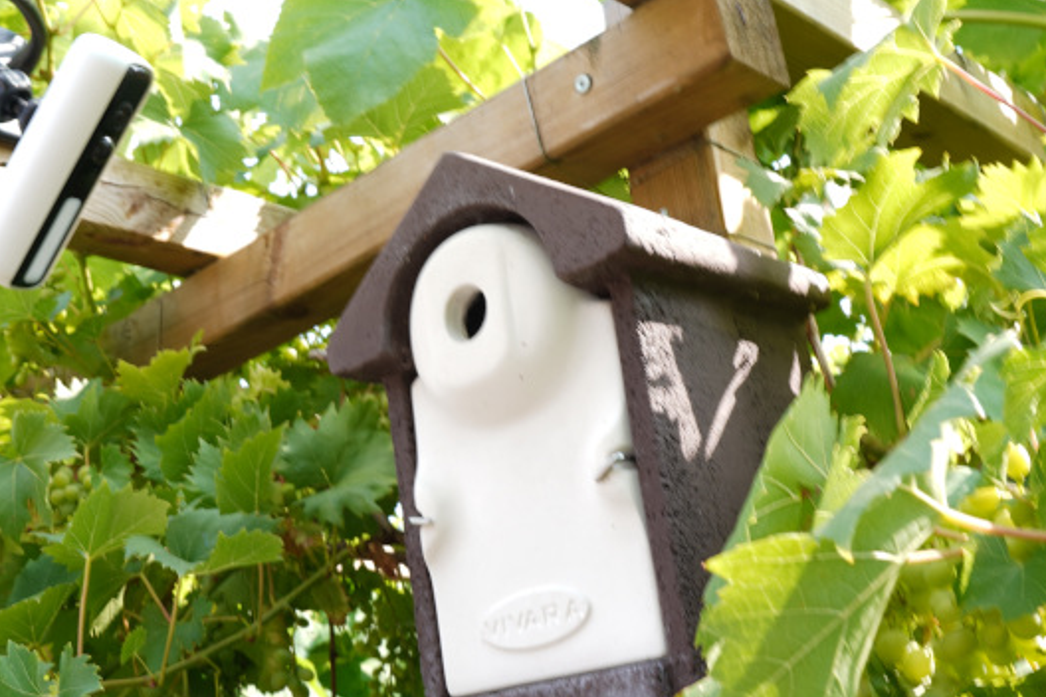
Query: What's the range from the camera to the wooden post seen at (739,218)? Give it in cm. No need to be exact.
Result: 108 centimetres
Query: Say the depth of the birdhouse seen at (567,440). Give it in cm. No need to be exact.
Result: 95 centimetres
